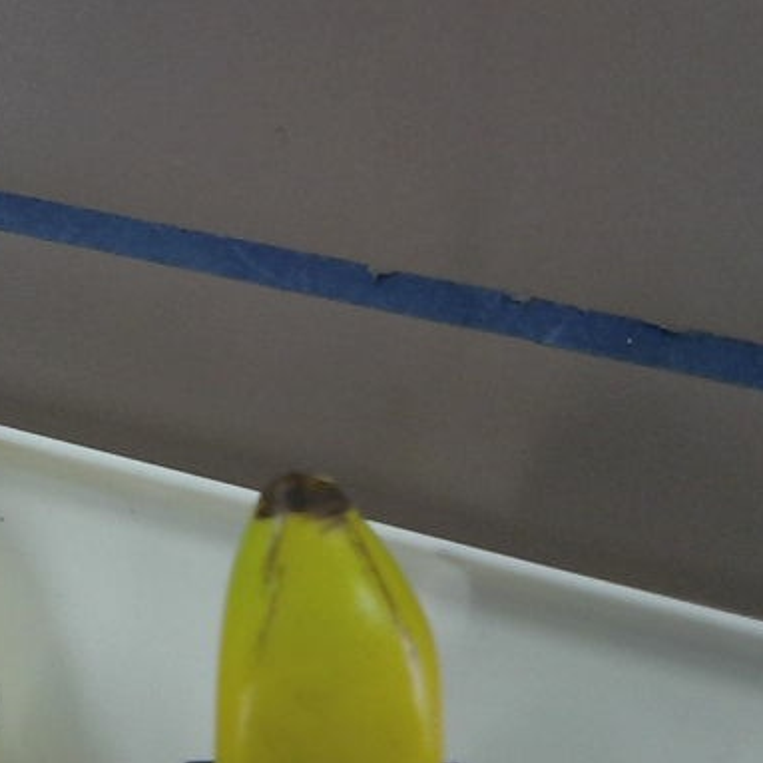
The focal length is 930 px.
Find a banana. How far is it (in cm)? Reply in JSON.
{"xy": [327, 706], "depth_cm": 14.7}
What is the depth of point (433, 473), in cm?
20.1
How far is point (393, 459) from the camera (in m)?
0.203
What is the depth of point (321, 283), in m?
0.214
